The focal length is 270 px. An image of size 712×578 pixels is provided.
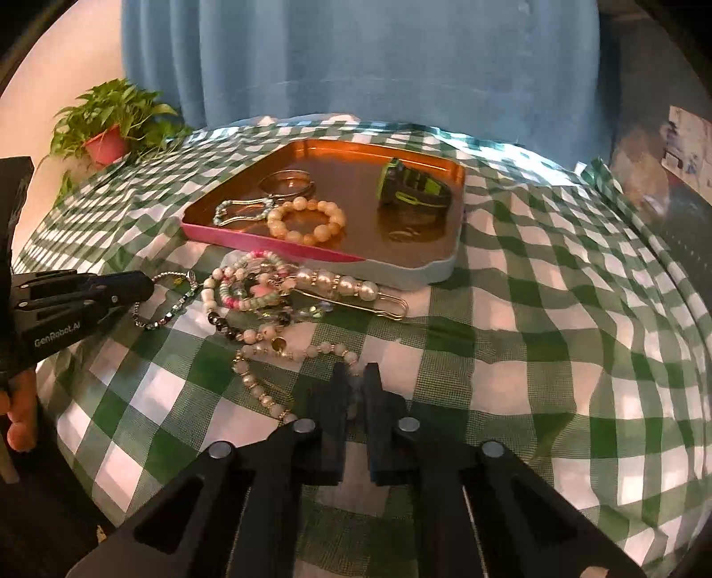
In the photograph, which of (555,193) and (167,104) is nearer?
(555,193)

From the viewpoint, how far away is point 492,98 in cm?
32.9

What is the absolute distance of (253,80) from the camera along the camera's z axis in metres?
0.47

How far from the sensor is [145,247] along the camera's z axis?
0.685 ft

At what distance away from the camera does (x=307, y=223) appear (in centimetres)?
22.3

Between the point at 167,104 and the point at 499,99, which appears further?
the point at 167,104

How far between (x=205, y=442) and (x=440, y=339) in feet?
0.43

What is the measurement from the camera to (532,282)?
0.18m

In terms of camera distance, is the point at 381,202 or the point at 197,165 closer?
the point at 381,202

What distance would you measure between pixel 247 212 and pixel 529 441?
280mm

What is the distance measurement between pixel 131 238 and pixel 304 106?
1.557 feet

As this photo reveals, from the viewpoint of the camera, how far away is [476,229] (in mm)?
221

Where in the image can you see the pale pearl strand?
[248,380]

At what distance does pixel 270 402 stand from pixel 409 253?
0.14 meters

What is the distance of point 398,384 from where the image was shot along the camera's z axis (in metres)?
0.12

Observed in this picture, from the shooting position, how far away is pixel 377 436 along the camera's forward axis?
0.07 metres

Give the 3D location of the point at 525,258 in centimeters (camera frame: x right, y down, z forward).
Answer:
(14.4, -3.6, 19.5)

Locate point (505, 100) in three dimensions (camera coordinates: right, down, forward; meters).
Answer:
(0.261, -0.348, 0.322)
